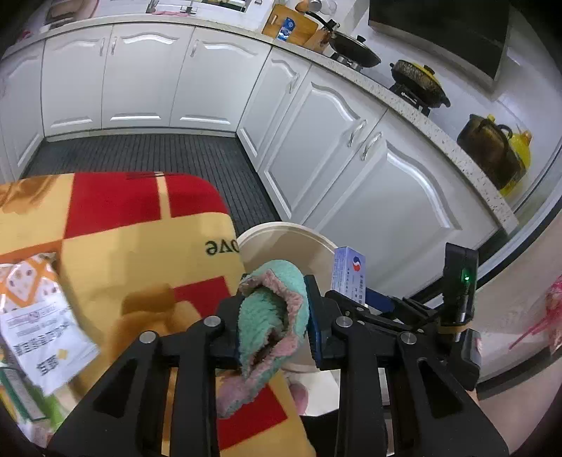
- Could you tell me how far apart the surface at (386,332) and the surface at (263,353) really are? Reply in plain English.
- Just about 4.7 inches.
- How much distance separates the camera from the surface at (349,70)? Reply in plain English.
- 21.6 inches or so.
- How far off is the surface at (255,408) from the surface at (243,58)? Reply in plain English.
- Approximately 55.1 inches.
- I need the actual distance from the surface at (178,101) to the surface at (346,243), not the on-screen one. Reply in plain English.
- Around 46.7 inches, point to point.
